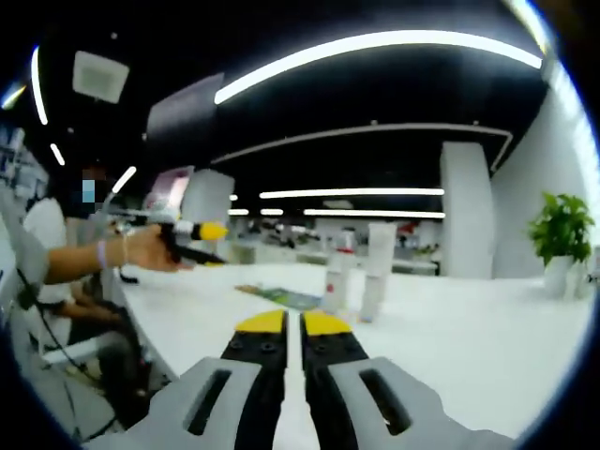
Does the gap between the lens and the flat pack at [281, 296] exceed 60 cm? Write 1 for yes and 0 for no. 0
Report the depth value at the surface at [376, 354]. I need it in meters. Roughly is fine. 0.19 m
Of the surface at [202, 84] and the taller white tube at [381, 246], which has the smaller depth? the taller white tube at [381, 246]
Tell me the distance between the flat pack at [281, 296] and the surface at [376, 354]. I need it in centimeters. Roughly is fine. 28 cm
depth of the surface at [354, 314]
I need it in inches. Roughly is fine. 14 in
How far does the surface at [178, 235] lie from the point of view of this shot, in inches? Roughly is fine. 13 in
